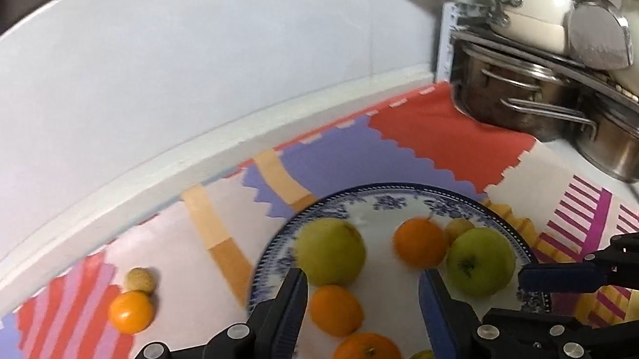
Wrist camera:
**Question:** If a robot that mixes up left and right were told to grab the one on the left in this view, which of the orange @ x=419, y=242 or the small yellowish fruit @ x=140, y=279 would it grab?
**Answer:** The orange.

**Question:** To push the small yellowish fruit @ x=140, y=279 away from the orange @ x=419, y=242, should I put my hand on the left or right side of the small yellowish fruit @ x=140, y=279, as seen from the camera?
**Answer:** Right.

